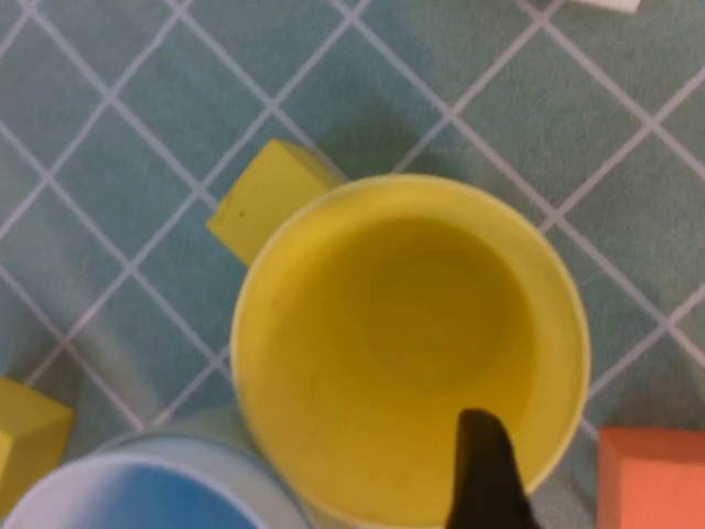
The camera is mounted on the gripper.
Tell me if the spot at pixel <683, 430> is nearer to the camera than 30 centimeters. yes
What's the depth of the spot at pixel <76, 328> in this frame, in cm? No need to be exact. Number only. 25
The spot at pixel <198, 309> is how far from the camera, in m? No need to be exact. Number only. 0.24
